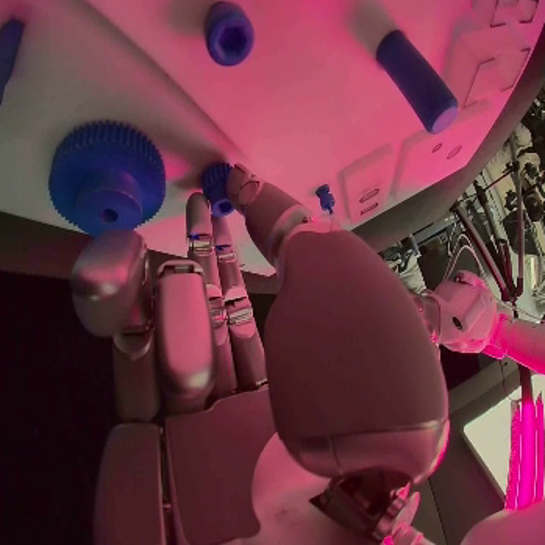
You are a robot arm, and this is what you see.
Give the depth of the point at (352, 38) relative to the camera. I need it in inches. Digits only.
2.4
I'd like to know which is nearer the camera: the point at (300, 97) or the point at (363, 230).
point at (300, 97)
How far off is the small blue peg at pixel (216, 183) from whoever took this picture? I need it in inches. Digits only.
4.5
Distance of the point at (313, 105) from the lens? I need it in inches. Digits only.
3.5
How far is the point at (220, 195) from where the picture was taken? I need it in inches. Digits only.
4.6
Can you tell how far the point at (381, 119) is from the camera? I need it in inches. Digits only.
4.8
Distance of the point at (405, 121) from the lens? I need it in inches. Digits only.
5.1
